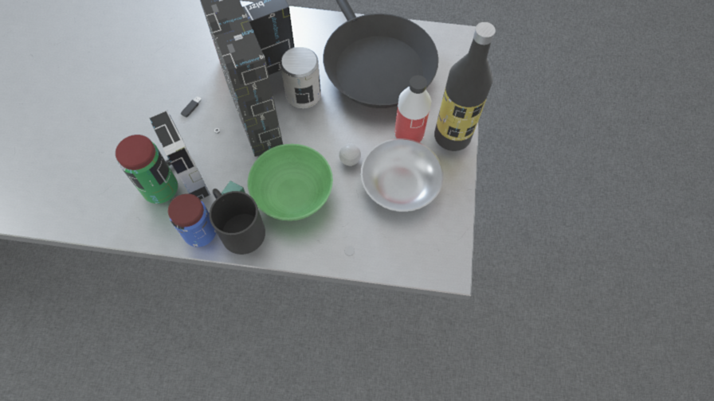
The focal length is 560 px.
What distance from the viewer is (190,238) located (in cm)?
97.0

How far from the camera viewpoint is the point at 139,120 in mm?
1132

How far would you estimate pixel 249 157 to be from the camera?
109.8cm

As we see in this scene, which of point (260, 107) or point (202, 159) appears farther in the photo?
point (202, 159)

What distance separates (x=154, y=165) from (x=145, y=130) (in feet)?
0.685

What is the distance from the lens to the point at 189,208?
3.060 feet

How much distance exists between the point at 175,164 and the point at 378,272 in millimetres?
396

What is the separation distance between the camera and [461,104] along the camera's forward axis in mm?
969

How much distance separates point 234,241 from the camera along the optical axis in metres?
0.951

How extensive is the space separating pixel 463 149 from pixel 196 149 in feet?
1.739

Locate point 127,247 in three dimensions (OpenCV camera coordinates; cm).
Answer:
(-41.8, 8.6, 101.4)

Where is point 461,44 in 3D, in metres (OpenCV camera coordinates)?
(0.230, -0.342, 1.225)

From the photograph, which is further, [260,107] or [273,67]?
[273,67]

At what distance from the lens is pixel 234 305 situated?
5.213 feet

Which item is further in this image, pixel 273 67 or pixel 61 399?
pixel 61 399

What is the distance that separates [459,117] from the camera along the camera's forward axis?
100.3 centimetres

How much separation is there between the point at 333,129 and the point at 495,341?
81.1cm

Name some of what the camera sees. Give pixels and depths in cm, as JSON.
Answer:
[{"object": "bowl", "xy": [290, 181], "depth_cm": 107.0}, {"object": "bottle", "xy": [413, 110], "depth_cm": 99.4}, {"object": "jar", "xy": [147, 169], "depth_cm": 94.0}, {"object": "pan", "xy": [378, 56], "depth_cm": 120.3}]
